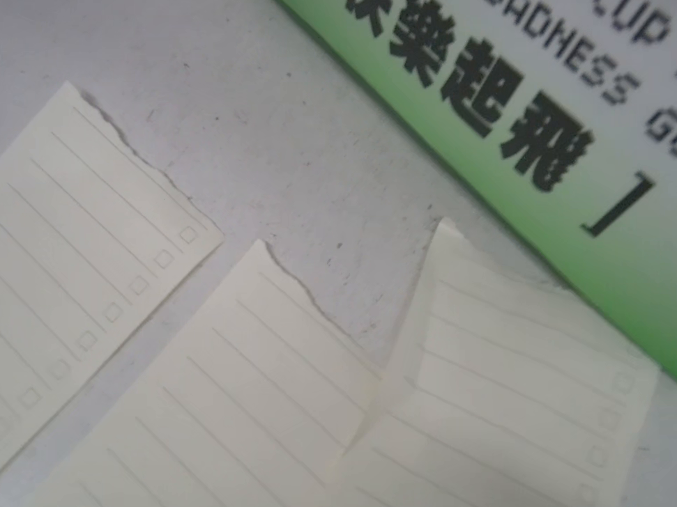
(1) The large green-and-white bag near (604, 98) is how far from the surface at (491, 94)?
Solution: 2.7 cm
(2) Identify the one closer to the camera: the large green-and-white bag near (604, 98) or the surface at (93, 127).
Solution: The large green-and-white bag near (604, 98)
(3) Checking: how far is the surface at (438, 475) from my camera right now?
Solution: 11.8 cm
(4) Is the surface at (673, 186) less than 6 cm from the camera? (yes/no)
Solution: No
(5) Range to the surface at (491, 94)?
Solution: 13.4 cm
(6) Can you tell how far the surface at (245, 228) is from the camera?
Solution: 14.4 cm
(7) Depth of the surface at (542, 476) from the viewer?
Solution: 12.1 cm
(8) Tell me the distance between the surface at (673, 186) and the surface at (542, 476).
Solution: 7.0 cm
